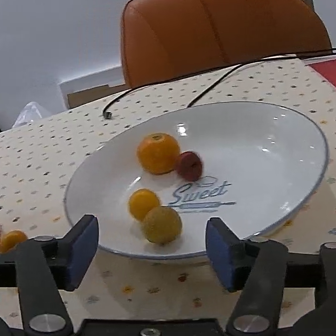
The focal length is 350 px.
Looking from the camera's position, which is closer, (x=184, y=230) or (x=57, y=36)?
(x=184, y=230)

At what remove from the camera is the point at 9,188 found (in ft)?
1.30

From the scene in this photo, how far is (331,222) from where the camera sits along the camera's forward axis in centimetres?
22.0

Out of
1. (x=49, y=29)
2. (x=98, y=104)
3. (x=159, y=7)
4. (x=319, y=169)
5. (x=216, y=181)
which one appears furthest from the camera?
(x=49, y=29)

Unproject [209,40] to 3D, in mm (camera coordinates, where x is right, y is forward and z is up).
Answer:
(92, 712, 273)

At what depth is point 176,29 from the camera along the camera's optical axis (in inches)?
26.53

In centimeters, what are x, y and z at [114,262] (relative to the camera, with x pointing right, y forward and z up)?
(-3.9, 24.7, -7.0)

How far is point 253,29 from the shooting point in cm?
71.3

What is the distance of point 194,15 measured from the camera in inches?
27.39

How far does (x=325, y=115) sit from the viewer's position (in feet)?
1.12

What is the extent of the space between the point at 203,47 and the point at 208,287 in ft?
1.96

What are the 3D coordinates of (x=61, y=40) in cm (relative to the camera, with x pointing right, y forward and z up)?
(-56.1, 167.7, 66.3)

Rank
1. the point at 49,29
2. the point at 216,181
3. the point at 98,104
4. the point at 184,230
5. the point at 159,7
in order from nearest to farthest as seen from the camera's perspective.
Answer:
1. the point at 184,230
2. the point at 216,181
3. the point at 98,104
4. the point at 159,7
5. the point at 49,29

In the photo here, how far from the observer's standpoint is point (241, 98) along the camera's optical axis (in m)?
0.44

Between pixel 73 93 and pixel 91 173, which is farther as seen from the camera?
pixel 73 93

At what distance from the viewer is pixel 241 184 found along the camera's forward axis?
280 mm

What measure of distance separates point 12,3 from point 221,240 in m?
1.90

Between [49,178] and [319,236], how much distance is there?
0.983 ft

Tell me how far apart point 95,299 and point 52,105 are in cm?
179.9

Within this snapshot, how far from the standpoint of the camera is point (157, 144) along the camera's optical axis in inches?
12.27

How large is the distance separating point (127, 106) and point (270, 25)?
406 mm

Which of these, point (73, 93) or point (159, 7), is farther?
point (73, 93)

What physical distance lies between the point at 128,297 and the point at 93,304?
2.4cm
